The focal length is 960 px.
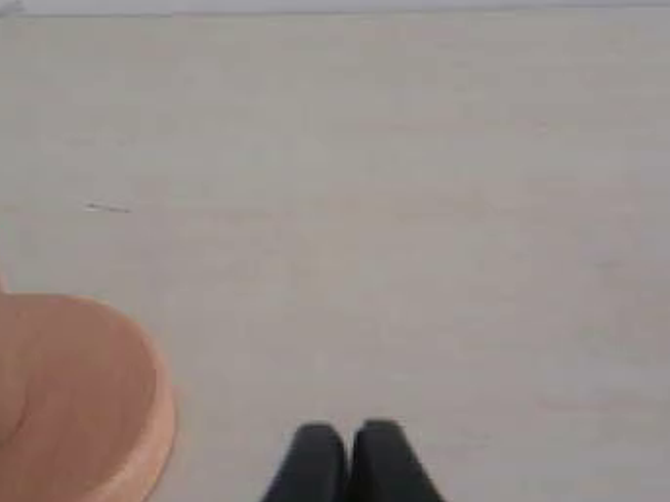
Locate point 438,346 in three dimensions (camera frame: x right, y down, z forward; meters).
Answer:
(0.042, 0.038, 0.386)

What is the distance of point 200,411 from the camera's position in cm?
36.1

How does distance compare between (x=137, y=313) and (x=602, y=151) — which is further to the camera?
(x=602, y=151)

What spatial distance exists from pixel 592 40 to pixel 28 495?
0.47 metres

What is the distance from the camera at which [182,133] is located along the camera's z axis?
536 millimetres

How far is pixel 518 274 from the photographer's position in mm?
422

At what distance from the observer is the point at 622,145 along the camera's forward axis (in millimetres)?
511

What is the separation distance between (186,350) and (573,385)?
0.15 meters

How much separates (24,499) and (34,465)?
0.041 feet

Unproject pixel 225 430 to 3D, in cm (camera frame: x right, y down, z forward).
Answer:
(-4.0, 6.5, 35.2)

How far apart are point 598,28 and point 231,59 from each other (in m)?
0.24

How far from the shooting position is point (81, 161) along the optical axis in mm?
513

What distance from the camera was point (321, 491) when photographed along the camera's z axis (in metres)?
0.10

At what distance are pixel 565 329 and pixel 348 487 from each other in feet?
1.01

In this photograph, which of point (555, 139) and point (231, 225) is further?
point (555, 139)

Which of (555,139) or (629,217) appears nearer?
(629,217)

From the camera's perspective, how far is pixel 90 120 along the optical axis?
0.55m

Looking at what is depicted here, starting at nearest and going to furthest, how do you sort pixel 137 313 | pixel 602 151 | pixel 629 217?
pixel 137 313 → pixel 629 217 → pixel 602 151

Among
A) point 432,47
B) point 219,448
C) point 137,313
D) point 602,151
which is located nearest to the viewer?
point 219,448

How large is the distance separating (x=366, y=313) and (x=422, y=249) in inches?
2.09

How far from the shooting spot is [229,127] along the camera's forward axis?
1.775ft

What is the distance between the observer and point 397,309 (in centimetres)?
40.5

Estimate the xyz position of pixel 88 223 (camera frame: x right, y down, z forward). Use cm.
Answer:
(-11.8, -1.3, 46.5)
